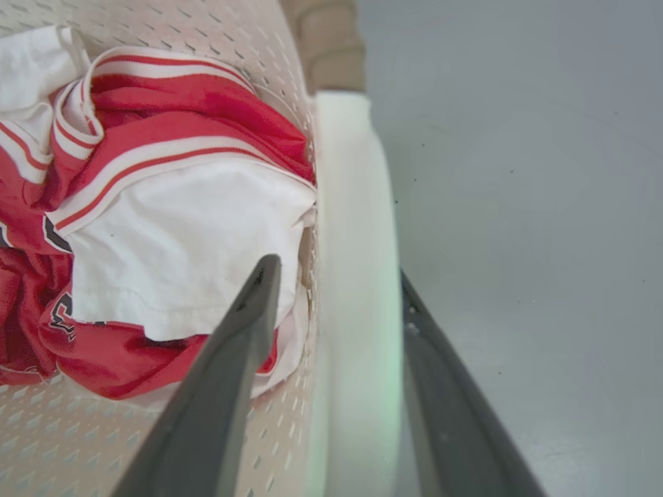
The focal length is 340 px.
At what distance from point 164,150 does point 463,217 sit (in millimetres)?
180

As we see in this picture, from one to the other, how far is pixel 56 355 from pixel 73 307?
5.8cm

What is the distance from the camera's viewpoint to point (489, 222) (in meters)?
0.222

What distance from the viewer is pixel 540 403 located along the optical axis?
0.816 ft

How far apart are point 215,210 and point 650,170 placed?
26.2 cm

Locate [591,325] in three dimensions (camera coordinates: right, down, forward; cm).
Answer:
(17.6, 5.2, 23.3)

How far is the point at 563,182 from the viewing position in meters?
0.213

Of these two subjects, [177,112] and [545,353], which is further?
[545,353]

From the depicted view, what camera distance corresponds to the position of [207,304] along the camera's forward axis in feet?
0.614

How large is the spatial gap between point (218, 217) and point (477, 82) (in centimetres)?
17.0

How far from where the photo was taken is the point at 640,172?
0.209 metres

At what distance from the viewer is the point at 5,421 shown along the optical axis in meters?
0.196

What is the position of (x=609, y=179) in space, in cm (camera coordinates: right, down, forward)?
(17.2, -4.3, 21.1)

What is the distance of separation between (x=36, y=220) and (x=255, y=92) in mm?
161

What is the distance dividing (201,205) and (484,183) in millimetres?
170

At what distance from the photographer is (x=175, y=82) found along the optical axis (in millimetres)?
173

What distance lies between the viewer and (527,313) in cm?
23.4

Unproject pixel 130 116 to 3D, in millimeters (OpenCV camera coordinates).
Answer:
(-107, -71, 175)

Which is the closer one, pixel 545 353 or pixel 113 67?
pixel 113 67

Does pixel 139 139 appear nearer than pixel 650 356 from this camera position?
Yes

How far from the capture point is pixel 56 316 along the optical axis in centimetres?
20.1
